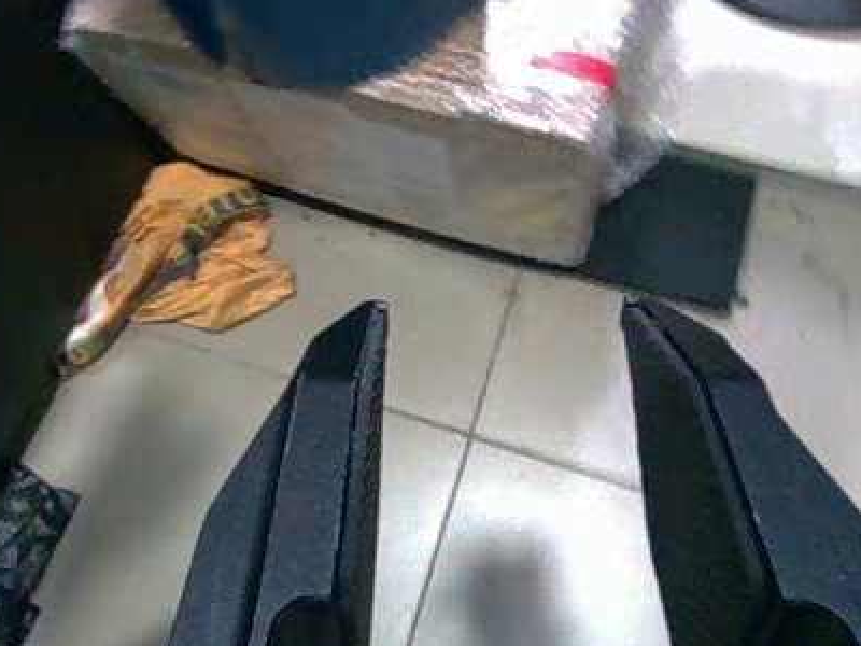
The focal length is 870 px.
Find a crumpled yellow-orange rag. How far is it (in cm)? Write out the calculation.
Location: (184, 259)
Edge pixels: (146, 181), (182, 323)
Size in pixels = sqrt((182 - 146)^2 + (323 - 181)^2) = 146 px
Actual size: about 13.6 cm
Depth = focal length * actual size / size in pixels = 870 * 13.6 / 146 = 81.0 cm
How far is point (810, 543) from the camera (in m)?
0.07
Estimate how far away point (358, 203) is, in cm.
75.7
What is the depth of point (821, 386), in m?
0.72
